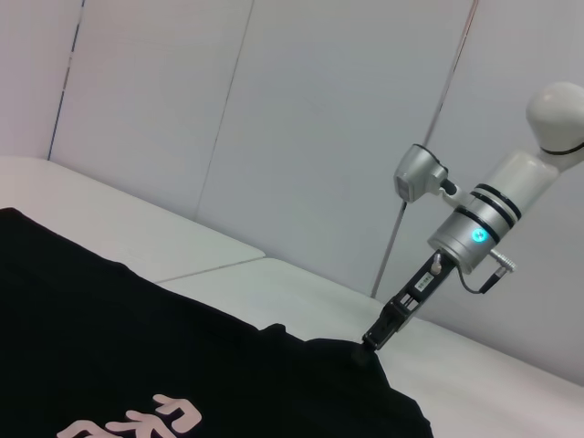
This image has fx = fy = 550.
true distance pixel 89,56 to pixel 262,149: 42.5 centimeters.
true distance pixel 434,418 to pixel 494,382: 19.2 centimeters.
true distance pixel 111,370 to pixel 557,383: 63.1 centimeters.
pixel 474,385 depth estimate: 69.1 centimeters.
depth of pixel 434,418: 57.1 centimeters.
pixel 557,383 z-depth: 79.4 centimeters.
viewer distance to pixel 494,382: 72.3 centimeters.
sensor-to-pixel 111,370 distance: 47.0 centimeters.
